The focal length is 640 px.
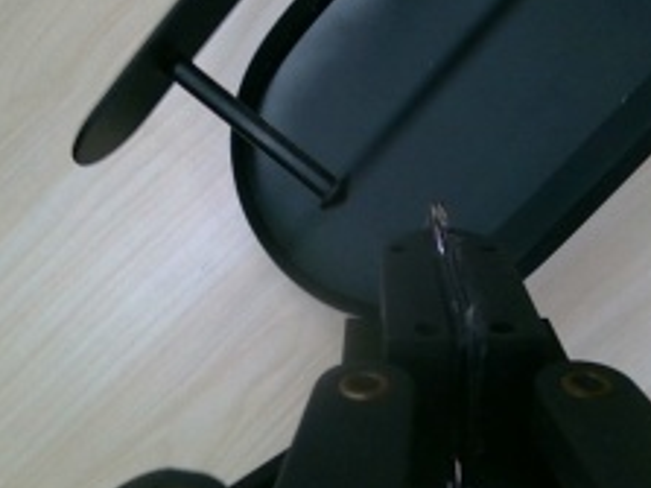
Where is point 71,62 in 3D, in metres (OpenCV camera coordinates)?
(-0.117, -0.084, 0.305)

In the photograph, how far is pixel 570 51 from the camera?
0.922ft

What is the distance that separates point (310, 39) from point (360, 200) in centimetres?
7.7

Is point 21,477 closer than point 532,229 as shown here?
No

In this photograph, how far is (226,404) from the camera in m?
0.32

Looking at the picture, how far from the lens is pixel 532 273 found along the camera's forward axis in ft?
0.96

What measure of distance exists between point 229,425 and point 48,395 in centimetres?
9.1

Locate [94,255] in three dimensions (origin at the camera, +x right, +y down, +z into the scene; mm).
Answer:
(-110, 6, 315)

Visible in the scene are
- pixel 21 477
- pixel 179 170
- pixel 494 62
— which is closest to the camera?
pixel 494 62

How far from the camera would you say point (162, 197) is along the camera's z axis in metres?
0.31

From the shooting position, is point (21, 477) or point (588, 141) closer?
point (588, 141)

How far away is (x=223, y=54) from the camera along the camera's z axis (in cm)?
29.8

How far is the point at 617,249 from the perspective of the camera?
0.954ft

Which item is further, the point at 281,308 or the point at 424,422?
the point at 281,308

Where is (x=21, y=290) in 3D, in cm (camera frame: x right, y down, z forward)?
(-14.7, 2.3, 32.1)

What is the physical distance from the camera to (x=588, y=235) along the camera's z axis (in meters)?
0.29

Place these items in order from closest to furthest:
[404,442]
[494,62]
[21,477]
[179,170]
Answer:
[404,442], [494,62], [179,170], [21,477]

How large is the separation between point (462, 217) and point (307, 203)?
0.07m

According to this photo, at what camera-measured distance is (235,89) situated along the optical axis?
300 mm

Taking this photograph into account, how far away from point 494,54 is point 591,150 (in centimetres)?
6.4

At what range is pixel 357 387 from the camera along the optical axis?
0.239 feet

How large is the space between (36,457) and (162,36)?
0.929 ft
